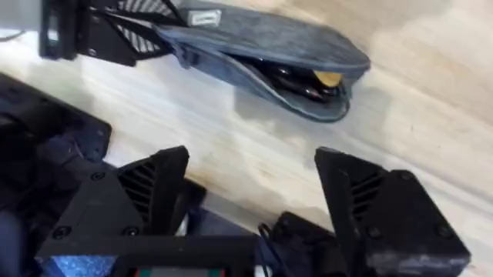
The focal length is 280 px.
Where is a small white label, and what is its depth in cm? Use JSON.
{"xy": [201, 18], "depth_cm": 31.0}
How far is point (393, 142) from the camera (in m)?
0.372
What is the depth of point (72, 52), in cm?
26.1
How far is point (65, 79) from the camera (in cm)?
41.8
